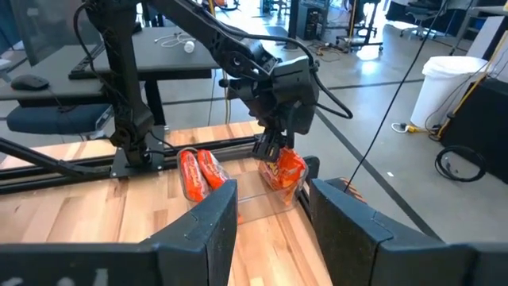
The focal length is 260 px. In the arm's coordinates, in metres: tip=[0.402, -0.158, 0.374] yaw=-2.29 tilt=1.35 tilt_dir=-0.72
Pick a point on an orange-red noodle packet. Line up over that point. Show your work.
Orange-red noodle packet: pixel (287, 170)
Spot straight below the gripper: below the image
Error right in the image ≈ 0.072 m
Error up in the image ≈ 0.349 m
Image right, in the arm's axes = (cos(yaw), sin(yaw)) = (cos(-2.29), sin(-2.29)) = (-0.659, -0.752)
Image up, in the arm's axes = (-sin(yaw), cos(yaw)) = (0.752, -0.659)
Move = error right × image right + error up × image up = 0.072 × (-0.659, -0.752) + 0.349 × (0.752, -0.659) = (0.215, -0.284) m
Goal = tip + move = (0.402, -0.158) + (0.215, -0.284) = (0.617, -0.442) m
Distance to move = √(0.215² + (-0.284)²) = 0.356 m
Lined up already (within 0.02 m)? 0.356 ≥ 0.02, so no
